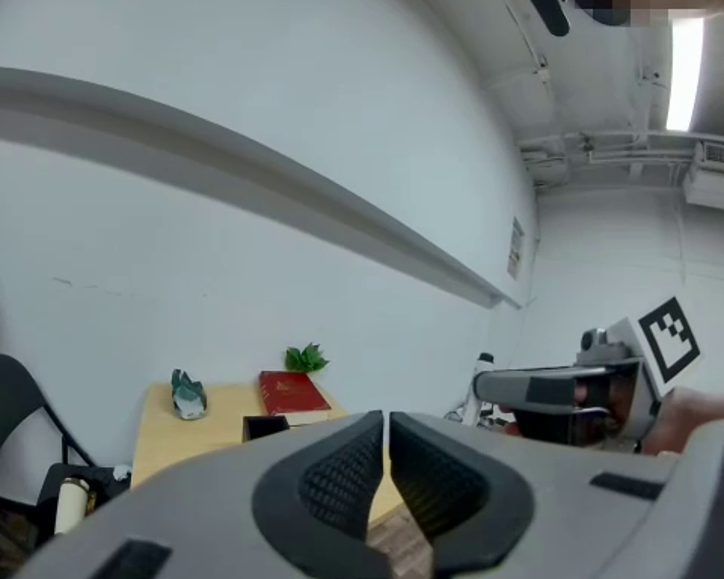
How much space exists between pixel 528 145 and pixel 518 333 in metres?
2.18

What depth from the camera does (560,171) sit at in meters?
1.99

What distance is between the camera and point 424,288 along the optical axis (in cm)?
134.6

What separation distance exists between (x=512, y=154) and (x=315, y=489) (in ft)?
8.92

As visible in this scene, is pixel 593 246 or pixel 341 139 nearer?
pixel 341 139

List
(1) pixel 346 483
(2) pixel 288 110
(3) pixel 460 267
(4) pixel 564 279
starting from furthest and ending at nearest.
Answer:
(4) pixel 564 279, (3) pixel 460 267, (2) pixel 288 110, (1) pixel 346 483

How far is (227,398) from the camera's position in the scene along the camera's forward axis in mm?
629

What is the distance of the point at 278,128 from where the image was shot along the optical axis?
59.3cm

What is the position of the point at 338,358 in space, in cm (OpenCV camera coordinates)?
(-11.0, 31.2, 101.1)

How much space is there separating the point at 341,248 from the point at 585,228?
9.925 ft

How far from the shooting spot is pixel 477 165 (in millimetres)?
1347

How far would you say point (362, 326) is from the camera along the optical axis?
108.3cm

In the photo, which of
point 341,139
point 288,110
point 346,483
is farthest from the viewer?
point 341,139

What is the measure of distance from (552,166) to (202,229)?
327.2 cm

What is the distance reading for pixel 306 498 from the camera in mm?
51

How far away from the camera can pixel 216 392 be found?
2.109 feet

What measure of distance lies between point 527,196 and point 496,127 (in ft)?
3.26

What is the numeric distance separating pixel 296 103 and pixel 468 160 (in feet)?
3.71

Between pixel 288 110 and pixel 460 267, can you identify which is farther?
pixel 460 267

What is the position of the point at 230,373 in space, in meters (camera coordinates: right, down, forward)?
(-0.474, 0.291, 0.733)

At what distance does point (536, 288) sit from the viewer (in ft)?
7.50

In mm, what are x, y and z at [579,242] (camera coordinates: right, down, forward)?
(2591, -613, 2013)
